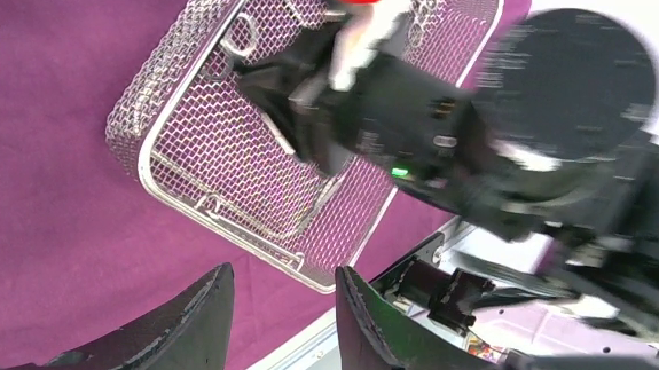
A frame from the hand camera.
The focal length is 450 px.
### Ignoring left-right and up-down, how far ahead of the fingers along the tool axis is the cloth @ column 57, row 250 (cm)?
9 cm.

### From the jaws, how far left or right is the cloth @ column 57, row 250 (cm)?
About 15 cm to the left.

